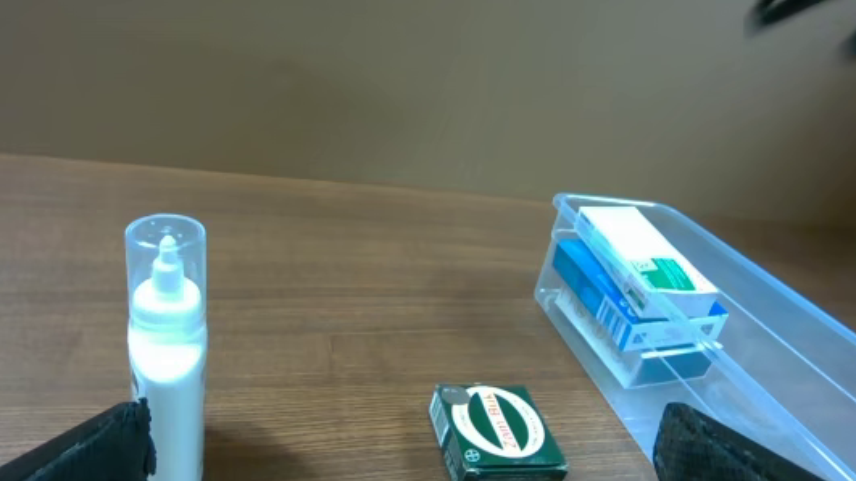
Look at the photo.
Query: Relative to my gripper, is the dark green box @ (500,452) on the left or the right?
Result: Right
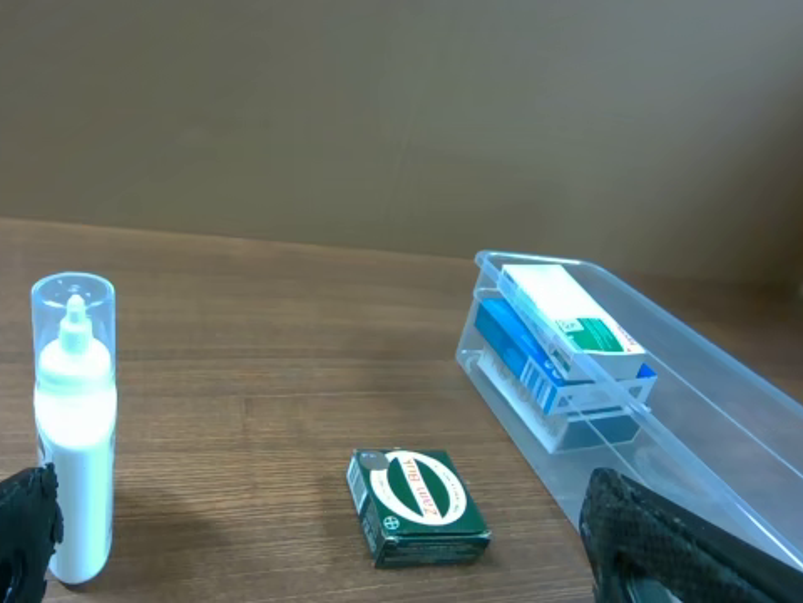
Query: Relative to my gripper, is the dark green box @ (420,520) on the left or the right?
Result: Right
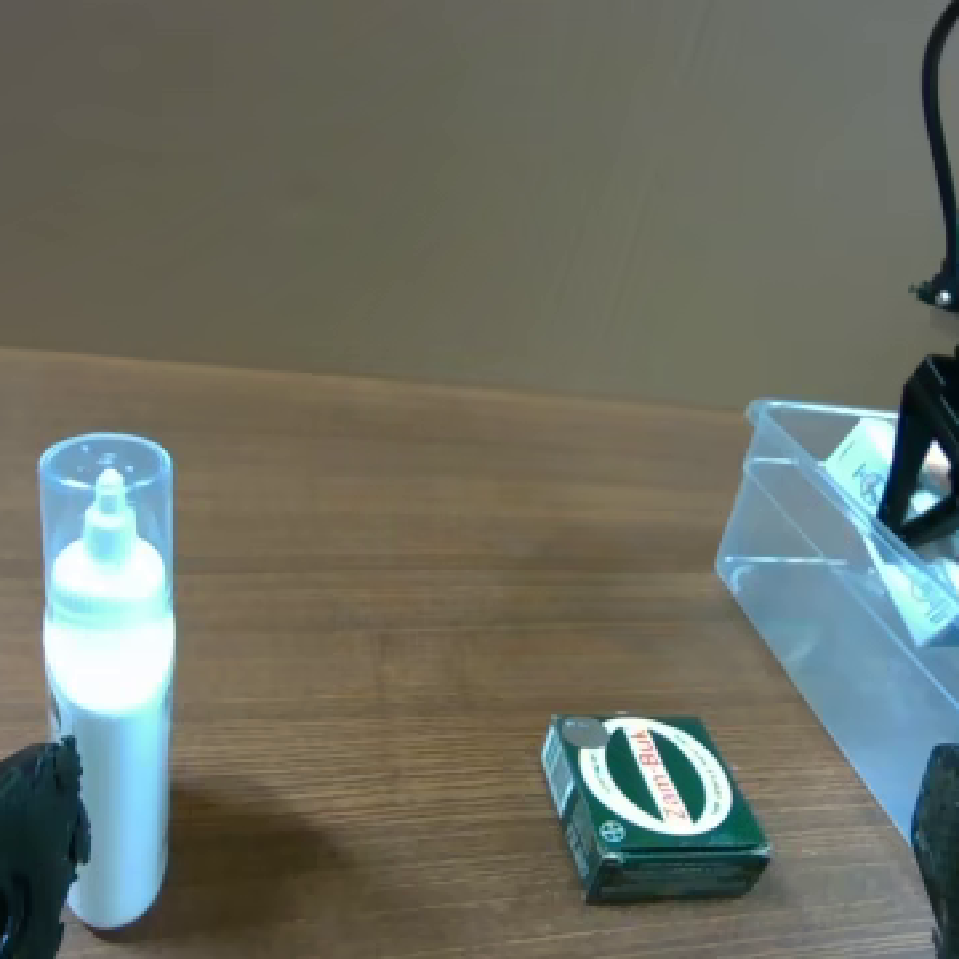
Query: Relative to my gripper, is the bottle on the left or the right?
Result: Left
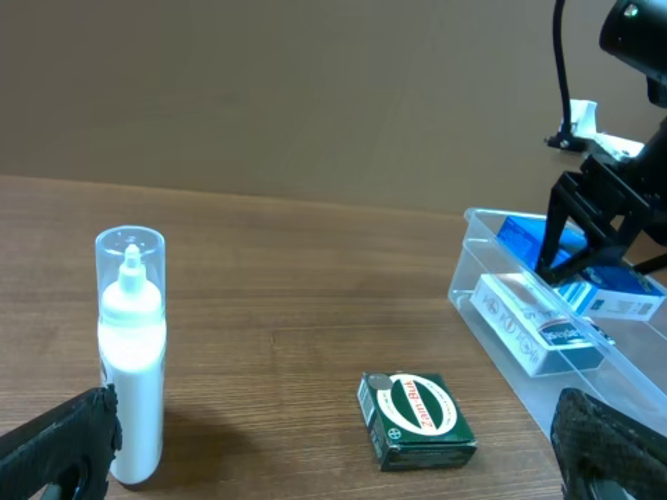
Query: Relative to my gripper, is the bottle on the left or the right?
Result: Left
